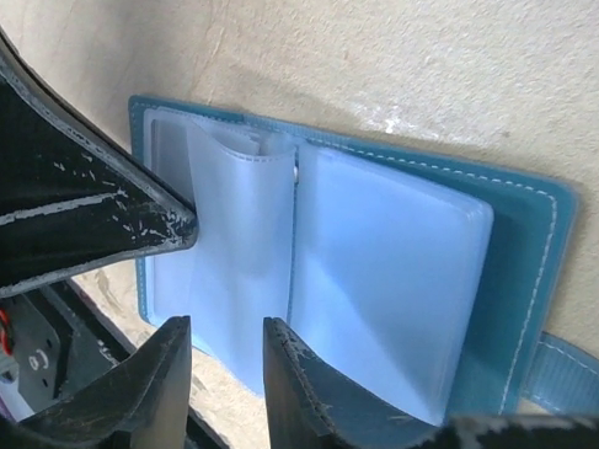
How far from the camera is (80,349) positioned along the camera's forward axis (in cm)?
29.9

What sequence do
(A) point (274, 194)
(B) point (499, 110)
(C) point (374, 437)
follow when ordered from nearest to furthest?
(C) point (374, 437) < (B) point (499, 110) < (A) point (274, 194)

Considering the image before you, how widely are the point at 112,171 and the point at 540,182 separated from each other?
0.384 feet

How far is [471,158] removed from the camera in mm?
142

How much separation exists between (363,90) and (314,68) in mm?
17

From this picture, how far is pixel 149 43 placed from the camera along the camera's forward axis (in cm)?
19.5

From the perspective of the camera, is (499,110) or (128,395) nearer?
(128,395)

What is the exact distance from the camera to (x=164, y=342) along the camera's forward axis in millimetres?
113

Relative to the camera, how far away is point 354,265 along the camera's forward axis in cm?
15.3

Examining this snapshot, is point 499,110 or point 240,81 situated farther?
point 240,81

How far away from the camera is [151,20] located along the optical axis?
191mm

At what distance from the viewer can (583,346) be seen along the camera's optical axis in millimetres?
141

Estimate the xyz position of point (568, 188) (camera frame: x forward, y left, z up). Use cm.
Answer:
(12.9, -6.0, 0.8)

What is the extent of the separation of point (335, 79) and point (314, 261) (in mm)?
54

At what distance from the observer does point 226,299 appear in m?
0.185

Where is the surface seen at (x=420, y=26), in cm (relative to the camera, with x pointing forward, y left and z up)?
(13.9, -3.0, 4.9)

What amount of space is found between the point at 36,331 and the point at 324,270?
231 millimetres

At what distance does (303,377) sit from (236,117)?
0.354 ft

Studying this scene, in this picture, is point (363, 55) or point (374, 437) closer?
point (374, 437)

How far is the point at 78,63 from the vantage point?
22.4 centimetres

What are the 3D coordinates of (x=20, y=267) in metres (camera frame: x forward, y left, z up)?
(0.153, 0.085, -0.013)

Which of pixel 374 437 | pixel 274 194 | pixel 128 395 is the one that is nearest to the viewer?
pixel 374 437

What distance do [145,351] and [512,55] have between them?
105 millimetres
